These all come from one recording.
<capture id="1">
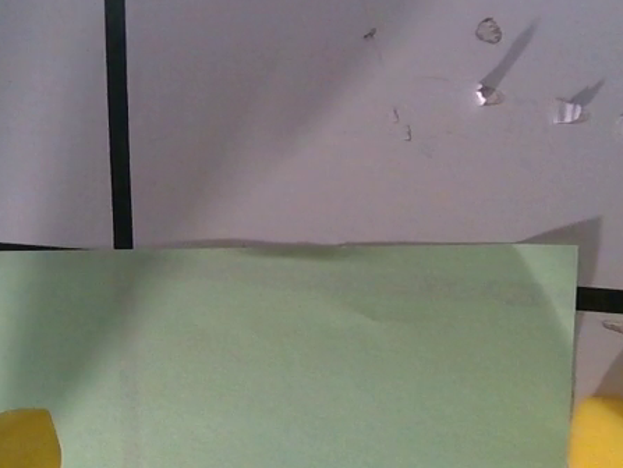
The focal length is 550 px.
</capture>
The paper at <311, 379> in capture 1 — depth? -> approx. 10.1 centimetres
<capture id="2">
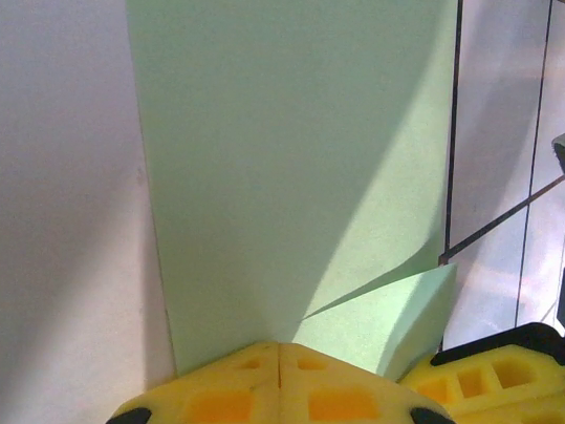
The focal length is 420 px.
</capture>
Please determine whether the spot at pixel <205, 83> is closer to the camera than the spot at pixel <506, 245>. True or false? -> true
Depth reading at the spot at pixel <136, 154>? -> approx. 6.5 centimetres
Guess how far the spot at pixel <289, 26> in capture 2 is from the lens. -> approx. 8.4 centimetres
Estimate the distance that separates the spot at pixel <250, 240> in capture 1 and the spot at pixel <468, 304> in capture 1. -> approx. 3.9 centimetres
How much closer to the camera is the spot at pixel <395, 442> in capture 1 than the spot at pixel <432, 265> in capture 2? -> 4.9 centimetres
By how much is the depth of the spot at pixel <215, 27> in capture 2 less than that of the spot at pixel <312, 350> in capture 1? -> 2.9 centimetres
